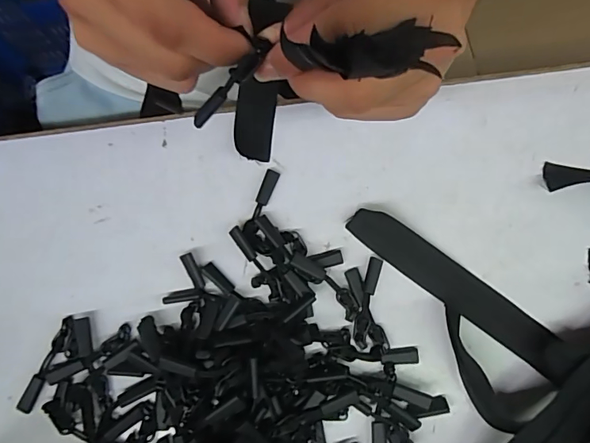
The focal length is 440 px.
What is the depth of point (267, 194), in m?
0.290
